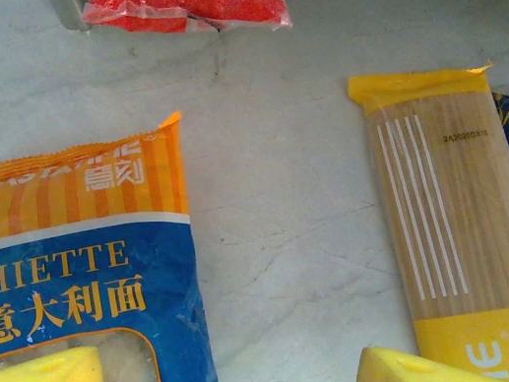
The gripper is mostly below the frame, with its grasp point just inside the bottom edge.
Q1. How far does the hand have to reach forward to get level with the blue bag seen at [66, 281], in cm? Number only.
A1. 6.5

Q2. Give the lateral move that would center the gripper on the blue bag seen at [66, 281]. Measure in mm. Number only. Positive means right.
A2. -67

